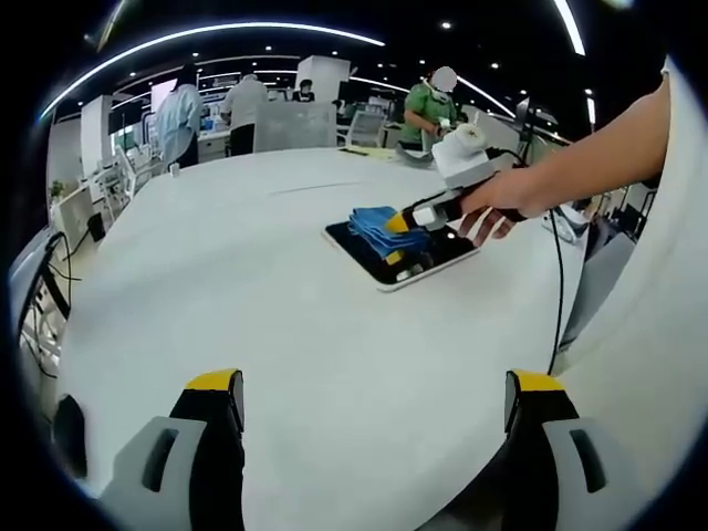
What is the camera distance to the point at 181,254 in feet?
0.93

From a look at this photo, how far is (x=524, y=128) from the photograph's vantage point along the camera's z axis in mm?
1511

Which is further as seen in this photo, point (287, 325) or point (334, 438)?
point (287, 325)

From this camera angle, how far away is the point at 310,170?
0.68 meters

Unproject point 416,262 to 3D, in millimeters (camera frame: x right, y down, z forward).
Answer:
(72, -11, 328)

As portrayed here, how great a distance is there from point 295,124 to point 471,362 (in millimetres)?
1296

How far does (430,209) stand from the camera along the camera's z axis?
299 mm

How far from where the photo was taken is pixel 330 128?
1.14m

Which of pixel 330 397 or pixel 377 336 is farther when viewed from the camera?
pixel 377 336

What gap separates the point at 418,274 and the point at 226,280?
0.25m

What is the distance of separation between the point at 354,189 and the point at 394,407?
511 millimetres

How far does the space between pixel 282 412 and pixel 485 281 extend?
0.31m

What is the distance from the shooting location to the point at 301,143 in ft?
3.59

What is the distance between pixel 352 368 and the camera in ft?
0.64

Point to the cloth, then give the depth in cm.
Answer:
(382, 230), 36.0 cm

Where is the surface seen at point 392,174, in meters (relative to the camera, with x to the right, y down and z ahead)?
(0.089, -0.328, 0.750)

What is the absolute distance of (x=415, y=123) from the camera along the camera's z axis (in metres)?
1.47

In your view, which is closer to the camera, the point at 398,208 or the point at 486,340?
the point at 486,340
